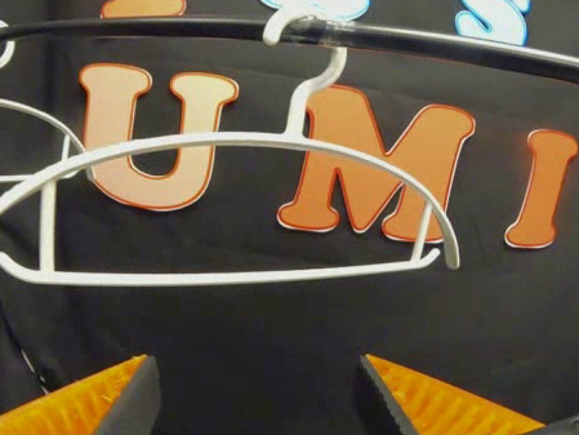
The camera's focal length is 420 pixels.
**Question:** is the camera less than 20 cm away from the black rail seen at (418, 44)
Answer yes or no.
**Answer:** Yes.

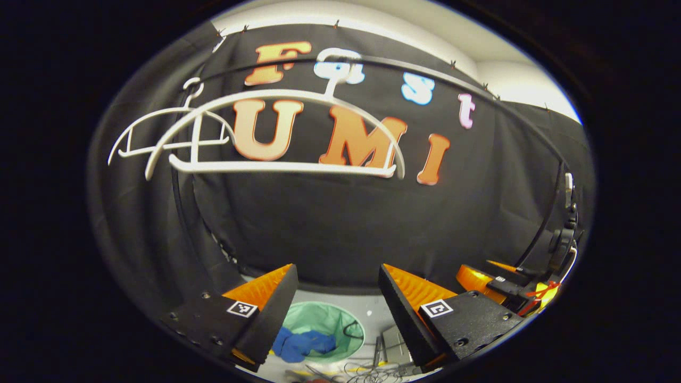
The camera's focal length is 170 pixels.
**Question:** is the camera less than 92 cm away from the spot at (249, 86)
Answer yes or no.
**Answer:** Yes.

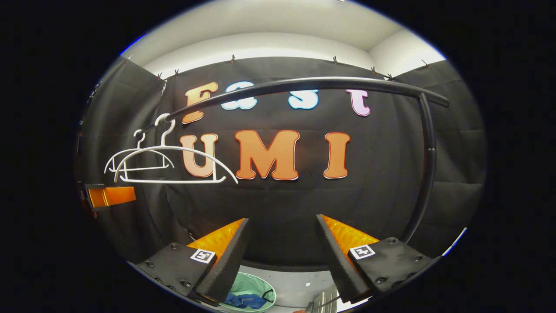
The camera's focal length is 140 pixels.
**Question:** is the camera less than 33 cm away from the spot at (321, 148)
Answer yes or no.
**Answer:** No.

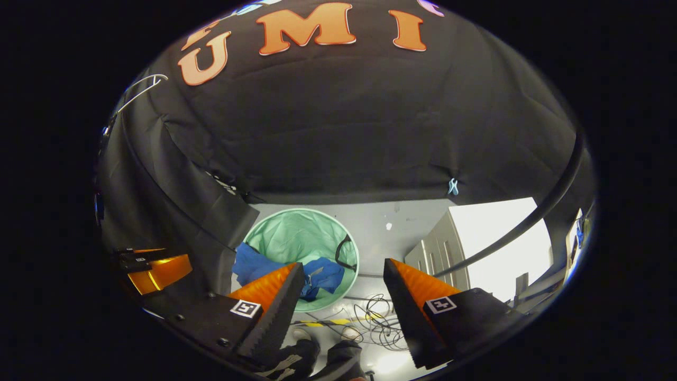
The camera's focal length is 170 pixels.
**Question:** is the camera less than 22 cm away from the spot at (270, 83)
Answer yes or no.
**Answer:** No.

